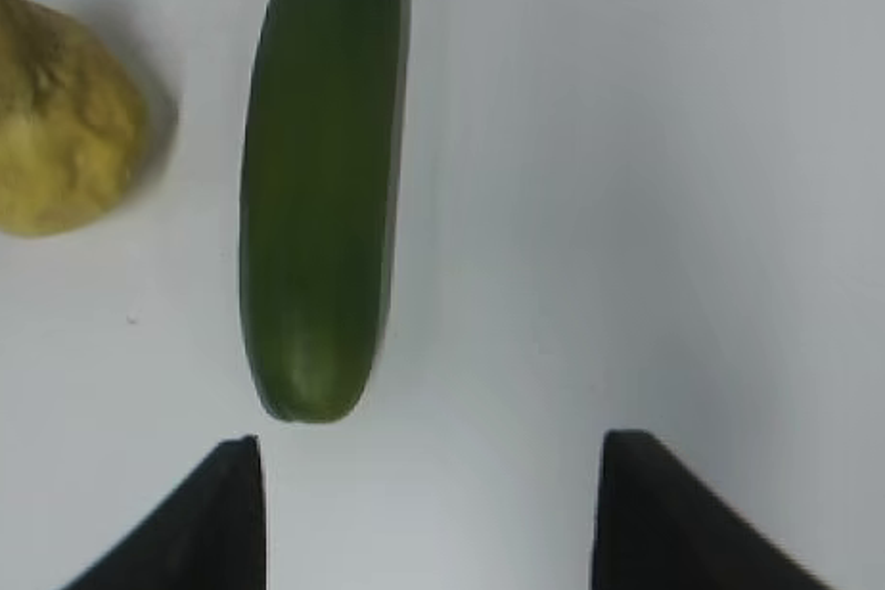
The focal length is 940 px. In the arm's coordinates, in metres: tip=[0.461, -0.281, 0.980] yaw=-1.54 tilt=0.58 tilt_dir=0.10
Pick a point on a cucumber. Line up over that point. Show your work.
Cucumber: at (320, 158)
Where the gripper would land: (444, 466)
Error right in the picture ~ -0.037 m
Error up in the picture ~ 0.095 m
Picture right, in the arm's axes = (cos(yaw), sin(yaw)) = (cos(-1.54), sin(-1.54)) = (0.031, -1.000)
Picture up, in the arm's axes = (-sin(yaw), cos(yaw)) = (1.000, 0.031)
Move = error right * picture right + error up * picture up = -0.037 * (0.031, -1.000) + 0.095 * (1.000, 0.031) = (0.094, 0.040) m
Goal = tip + move = (0.461, -0.281) + (0.094, 0.040) = (0.555, -0.241) m
Length of the move = sqrt(0.094**2 + 0.040**2) = 0.102 m
Lined up before the move (within 0.02 m)? 0.102 >= 0.02, so no
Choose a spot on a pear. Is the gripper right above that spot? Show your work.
Pear: at (27, 110)
Where the gripper would land: (444, 466)
Error right in the picture ~ -0.119 m
Error up in the picture ~ 0.104 m
Picture right, in the arm's axes = (cos(yaw), sin(yaw)) = (cos(-1.54), sin(-1.54)) = (0.031, -1.000)
Picture up, in the arm's axes = (-sin(yaw), cos(yaw)) = (1.000, 0.031)
Move = error right * picture right + error up * picture up = -0.119 * (0.031, -1.000) + 0.104 * (1.000, 0.031) = (0.100, 0.122) m
Goal = tip + move = (0.461, -0.281) + (0.100, 0.122) = (0.561, -0.159) m
Length of the move = sqrt(0.100**2 + 0.122**2) = 0.158 m
Lined up (within 0.02 m)? 0.158 >= 0.02, so no
